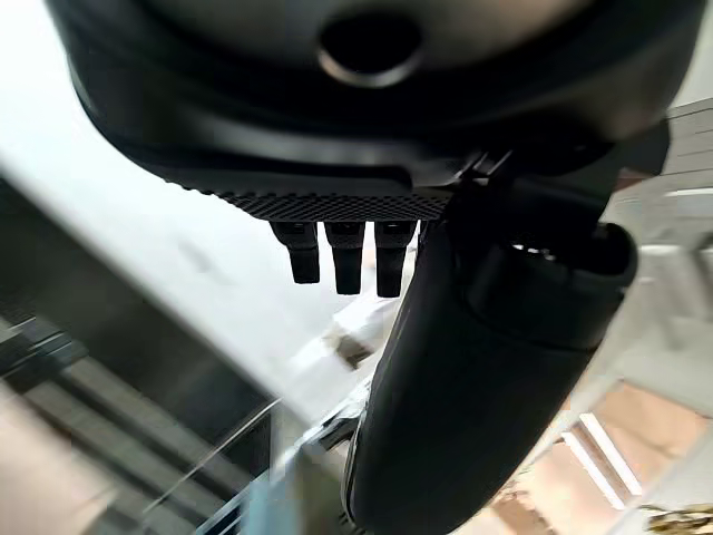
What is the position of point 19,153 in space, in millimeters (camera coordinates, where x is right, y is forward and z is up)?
(-315, 291, 114)

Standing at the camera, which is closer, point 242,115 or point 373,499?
point 242,115

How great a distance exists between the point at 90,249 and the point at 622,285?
1.347ft

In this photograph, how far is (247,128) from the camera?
50 millimetres

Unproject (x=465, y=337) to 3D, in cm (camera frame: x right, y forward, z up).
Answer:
(1.9, 6.8, -1.1)

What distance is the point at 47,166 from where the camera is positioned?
0.300m

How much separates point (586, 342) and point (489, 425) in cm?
2.7

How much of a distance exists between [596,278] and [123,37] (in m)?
0.077

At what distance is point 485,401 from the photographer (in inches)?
2.86

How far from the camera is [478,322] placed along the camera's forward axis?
0.066m

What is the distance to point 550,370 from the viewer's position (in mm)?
67

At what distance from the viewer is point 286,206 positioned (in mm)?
78

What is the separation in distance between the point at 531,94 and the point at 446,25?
0.015 metres

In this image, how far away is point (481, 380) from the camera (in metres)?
0.071

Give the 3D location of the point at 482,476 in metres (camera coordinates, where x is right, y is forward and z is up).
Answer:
(0.026, 0.080, -0.047)

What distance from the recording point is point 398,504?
9.0cm

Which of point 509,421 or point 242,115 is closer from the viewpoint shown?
point 242,115

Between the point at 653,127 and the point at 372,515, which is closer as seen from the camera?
the point at 653,127

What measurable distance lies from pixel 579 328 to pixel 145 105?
0.260ft

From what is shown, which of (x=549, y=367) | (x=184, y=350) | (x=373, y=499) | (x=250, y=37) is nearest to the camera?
(x=250, y=37)

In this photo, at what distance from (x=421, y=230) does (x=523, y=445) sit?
0.057 metres

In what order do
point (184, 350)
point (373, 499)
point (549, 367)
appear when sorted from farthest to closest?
point (184, 350), point (373, 499), point (549, 367)

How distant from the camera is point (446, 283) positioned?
2.71 inches
